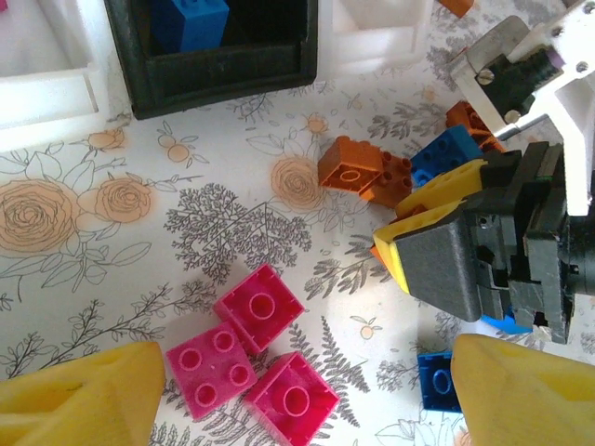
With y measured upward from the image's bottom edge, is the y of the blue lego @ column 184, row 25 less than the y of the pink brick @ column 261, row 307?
no
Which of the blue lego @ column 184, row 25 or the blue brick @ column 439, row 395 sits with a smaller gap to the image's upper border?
the blue lego
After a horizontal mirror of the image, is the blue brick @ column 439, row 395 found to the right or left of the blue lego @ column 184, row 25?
left
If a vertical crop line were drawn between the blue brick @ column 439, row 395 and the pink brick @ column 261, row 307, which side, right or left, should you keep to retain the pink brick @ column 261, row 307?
left
